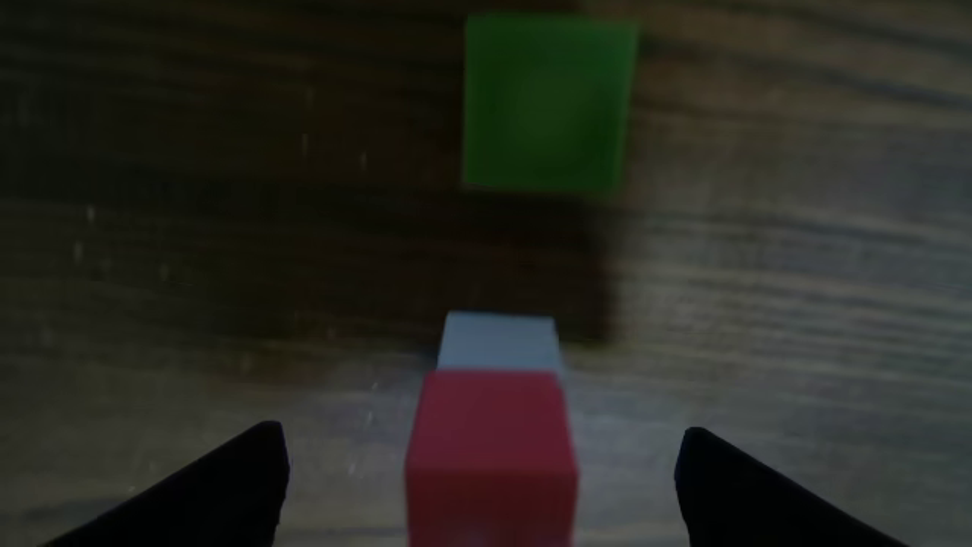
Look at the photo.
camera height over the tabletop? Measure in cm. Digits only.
10.8
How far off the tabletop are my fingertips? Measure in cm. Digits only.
3.1
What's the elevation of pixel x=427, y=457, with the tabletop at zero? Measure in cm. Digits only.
5.0
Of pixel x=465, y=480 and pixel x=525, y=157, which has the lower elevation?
pixel x=525, y=157
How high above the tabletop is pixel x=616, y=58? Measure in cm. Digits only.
2.5
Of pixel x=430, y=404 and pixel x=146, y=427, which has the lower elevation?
pixel x=146, y=427
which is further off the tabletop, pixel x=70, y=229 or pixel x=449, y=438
pixel x=449, y=438
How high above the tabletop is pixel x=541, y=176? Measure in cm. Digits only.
2.5
